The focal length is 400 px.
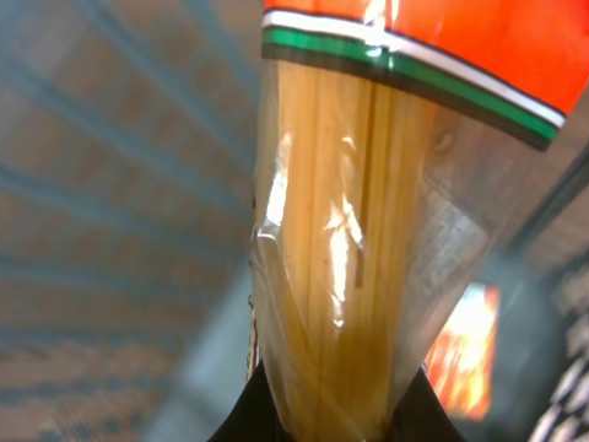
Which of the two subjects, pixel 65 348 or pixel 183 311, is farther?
pixel 183 311

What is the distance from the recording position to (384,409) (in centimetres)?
6.0

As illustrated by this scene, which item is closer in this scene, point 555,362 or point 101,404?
point 555,362

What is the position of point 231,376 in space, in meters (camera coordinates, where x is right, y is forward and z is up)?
(-0.048, 0.311, -0.119)

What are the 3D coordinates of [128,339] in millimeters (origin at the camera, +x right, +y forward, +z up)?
(-106, 265, -76)

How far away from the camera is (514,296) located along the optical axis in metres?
0.252

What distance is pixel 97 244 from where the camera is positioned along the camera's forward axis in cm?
21.3

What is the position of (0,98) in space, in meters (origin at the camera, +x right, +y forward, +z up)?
(-0.104, 0.150, 0.043)

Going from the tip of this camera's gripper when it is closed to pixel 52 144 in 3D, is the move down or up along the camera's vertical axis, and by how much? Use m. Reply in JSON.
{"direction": "up", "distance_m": 0.065}

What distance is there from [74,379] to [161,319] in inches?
2.33

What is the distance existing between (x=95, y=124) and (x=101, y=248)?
0.222 ft

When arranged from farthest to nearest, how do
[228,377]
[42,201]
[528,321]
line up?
[228,377]
[528,321]
[42,201]

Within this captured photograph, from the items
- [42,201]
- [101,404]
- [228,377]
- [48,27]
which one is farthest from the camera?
[228,377]

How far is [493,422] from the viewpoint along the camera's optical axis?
24.2cm

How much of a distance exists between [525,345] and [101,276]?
260 mm

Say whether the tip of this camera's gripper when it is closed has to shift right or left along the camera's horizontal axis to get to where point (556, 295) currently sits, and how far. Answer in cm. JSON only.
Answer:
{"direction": "right", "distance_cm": 16.1}

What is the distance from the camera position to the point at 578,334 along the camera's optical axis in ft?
0.710

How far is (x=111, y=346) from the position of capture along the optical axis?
10.11 inches

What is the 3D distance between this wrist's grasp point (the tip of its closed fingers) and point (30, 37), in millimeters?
149

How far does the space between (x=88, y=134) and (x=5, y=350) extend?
0.374ft

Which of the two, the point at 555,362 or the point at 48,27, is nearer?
the point at 48,27

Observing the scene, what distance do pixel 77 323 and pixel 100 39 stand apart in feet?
0.488

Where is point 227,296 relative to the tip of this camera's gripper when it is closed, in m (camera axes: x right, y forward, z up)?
(-0.059, 0.224, -0.025)

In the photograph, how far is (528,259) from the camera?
247 millimetres

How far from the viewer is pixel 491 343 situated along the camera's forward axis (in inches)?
9.37

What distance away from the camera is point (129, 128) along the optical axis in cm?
19.3

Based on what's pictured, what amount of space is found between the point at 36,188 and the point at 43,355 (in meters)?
0.099
